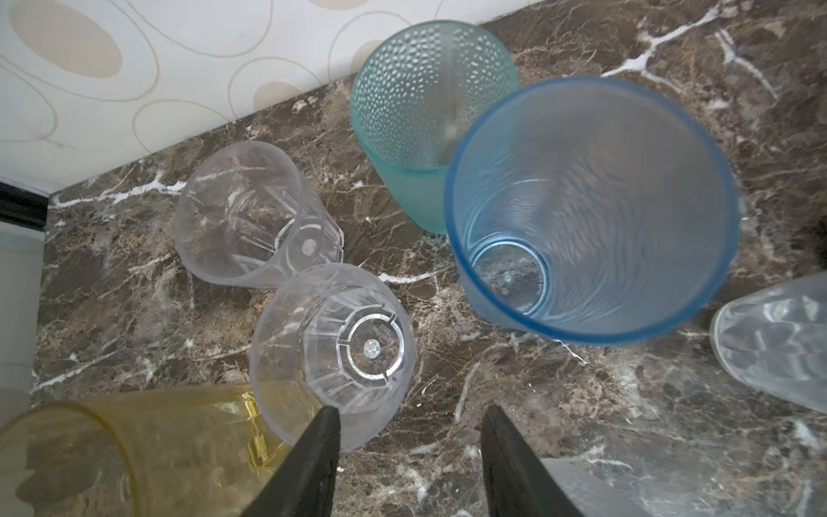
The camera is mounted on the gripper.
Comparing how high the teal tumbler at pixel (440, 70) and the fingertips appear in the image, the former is higher.
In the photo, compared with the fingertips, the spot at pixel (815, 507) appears lower.
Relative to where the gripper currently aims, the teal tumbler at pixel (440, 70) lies 1.6 centimeters right and 10.1 centimeters up.
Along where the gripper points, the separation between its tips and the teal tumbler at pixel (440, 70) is 11.4 centimeters.
